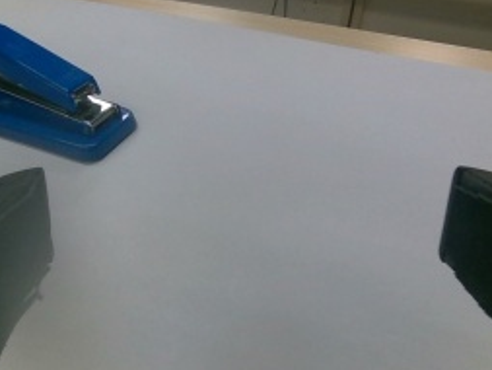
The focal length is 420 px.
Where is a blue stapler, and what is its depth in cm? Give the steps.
Pixel: (24, 96)
Edge pixels: (17, 139), (45, 49)
Apparent span = √((45 − 17)² + (139 − 49)²) = 94 px
Real span ≈ 5.6 cm
Depth = focal length × real span / apparent span = 420 × 5.6 / 94 = 25.0 cm
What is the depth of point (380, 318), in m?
0.166
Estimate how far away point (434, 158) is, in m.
0.245
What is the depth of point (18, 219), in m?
0.077
